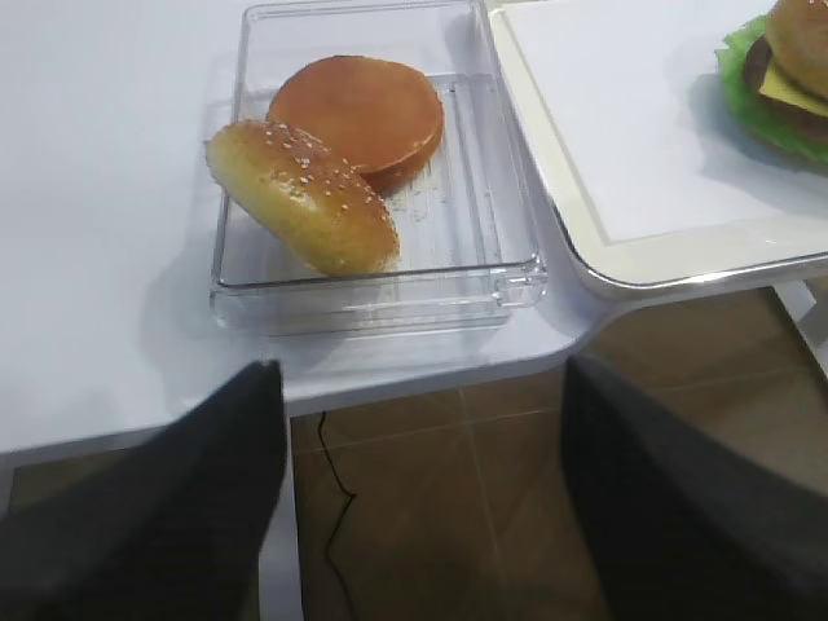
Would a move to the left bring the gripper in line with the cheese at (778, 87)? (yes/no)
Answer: No
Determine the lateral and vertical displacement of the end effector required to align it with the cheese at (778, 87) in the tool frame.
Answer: Right: 7.0 in / up: 1.8 in.
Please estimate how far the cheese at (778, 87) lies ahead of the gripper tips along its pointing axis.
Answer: Roughly 8.7 in.
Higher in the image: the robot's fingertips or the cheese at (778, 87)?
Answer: The cheese at (778, 87).
